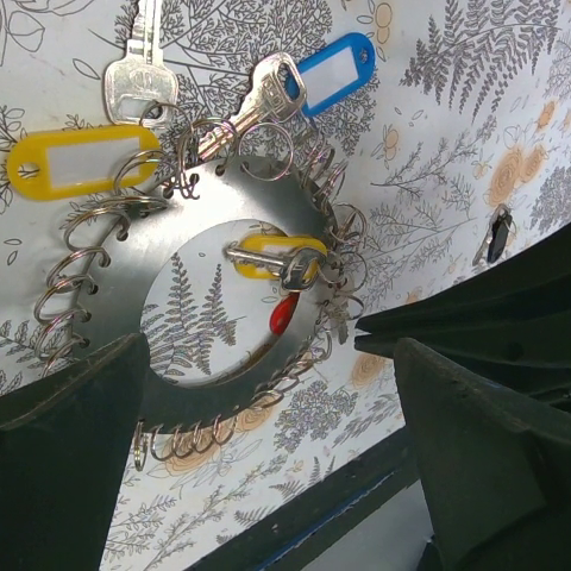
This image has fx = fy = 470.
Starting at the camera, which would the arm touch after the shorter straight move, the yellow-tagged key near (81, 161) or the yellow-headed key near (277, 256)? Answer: the yellow-tagged key
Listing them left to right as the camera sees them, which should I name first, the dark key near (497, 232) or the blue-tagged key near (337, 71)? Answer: the blue-tagged key
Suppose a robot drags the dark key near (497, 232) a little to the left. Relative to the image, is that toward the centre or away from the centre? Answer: toward the centre
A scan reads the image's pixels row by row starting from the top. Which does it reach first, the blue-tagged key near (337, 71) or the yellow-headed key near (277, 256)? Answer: the blue-tagged key
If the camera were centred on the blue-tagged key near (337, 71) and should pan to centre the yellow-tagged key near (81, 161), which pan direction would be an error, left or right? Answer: right
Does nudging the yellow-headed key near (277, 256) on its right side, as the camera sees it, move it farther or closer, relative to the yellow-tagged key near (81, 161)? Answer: closer
